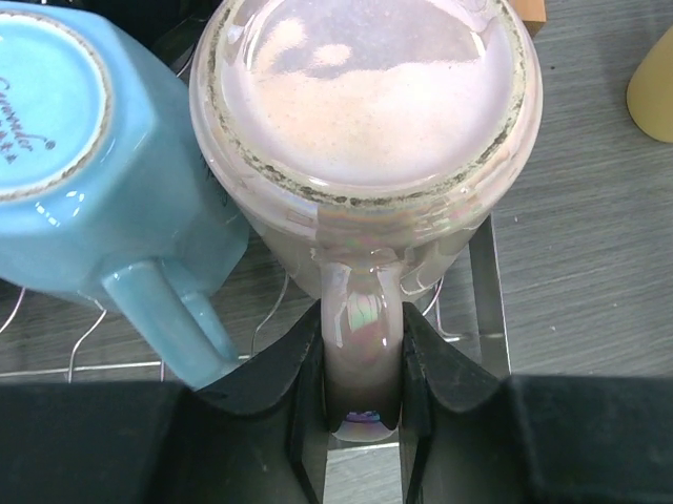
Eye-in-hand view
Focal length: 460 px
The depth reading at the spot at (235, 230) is 0.187 m.
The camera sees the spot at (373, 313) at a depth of 0.106 m.
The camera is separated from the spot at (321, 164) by 0.099 m.
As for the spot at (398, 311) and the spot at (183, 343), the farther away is the spot at (183, 343).
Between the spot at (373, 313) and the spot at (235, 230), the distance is 0.097 m.
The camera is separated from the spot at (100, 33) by 0.116 m.
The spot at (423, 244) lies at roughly 0.107 m from the camera.
